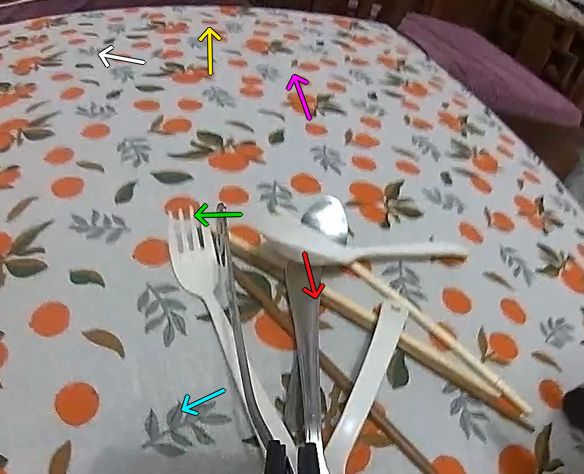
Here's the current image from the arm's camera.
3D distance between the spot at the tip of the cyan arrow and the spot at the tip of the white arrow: 39.0 cm.
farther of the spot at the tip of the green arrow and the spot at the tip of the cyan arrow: The spot at the tip of the green arrow.
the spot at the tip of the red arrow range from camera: 24.1 cm.
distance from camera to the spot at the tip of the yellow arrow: 52.0 cm.
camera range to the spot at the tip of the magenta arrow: 45.3 cm.
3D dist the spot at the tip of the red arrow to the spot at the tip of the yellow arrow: 41.6 cm.
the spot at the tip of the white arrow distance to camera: 42.7 cm.
